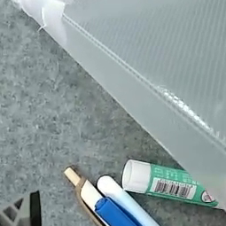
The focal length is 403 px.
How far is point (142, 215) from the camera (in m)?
0.248
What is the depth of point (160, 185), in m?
0.244
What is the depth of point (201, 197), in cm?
24.8
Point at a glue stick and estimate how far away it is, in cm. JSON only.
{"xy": [166, 182], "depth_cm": 24.5}
